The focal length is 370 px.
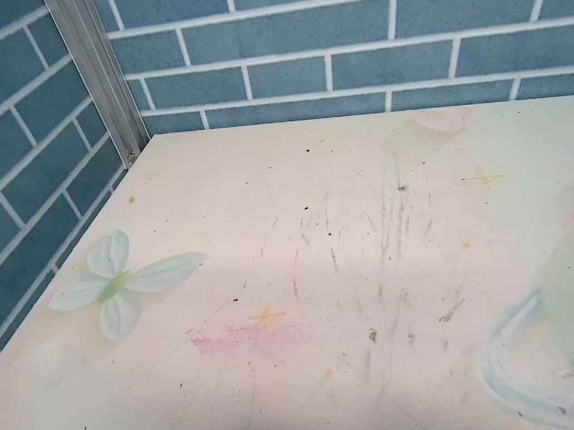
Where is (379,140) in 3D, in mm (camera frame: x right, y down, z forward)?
(89, -65, 372)

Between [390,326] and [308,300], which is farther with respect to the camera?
[308,300]

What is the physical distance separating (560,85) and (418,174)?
19.9 cm

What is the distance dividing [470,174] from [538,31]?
0.541ft

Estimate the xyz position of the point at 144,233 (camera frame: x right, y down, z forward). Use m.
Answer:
(-0.124, 0.017, 0.324)

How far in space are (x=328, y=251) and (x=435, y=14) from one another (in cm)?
24.8

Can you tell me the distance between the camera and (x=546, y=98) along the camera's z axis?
37.8cm

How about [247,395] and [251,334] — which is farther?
[251,334]

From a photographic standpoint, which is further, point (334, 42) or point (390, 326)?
point (334, 42)

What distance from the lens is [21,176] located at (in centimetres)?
34.1

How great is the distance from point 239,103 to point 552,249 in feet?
1.103

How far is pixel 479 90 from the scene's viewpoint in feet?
1.320

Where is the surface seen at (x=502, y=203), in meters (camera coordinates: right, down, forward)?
(0.156, -0.006, 0.275)

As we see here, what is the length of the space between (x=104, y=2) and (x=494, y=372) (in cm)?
45.9

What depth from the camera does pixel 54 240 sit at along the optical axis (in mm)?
370

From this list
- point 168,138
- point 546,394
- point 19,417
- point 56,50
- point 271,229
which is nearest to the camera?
point 546,394

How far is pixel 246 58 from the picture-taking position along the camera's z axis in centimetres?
41.9

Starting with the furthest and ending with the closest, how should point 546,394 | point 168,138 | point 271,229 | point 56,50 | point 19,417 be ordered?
1. point 168,138
2. point 56,50
3. point 271,229
4. point 19,417
5. point 546,394

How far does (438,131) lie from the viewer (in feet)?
1.201

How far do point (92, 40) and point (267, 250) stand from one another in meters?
0.302

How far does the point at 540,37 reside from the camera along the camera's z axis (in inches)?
14.58

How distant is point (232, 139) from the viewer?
0.427 m

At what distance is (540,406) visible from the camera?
0.167 meters
